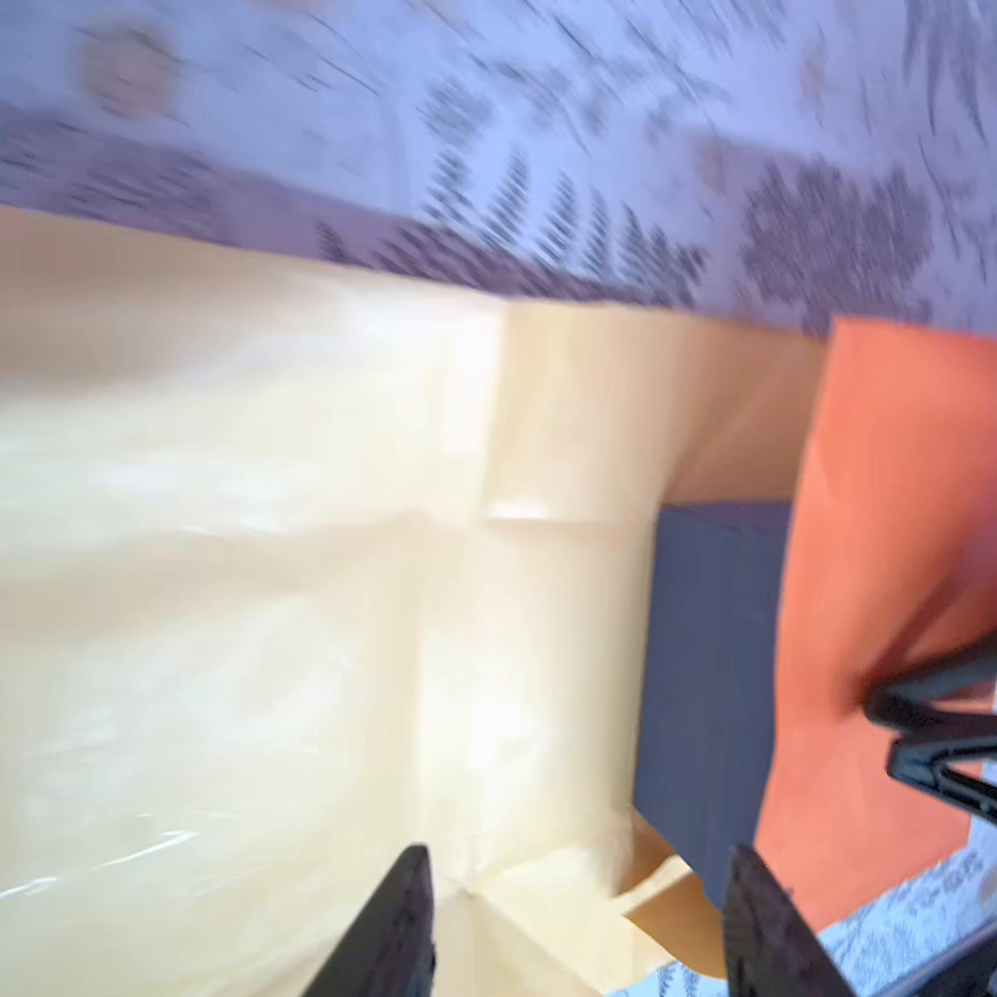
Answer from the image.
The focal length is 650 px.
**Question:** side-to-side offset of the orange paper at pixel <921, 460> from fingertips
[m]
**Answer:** For the orange paper at pixel <921, 460>: 0.110 meters right.

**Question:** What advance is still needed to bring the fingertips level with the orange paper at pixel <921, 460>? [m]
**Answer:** Something like 0.134 meters.

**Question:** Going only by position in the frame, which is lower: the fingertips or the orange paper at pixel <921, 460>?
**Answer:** The fingertips are lower in the frame.

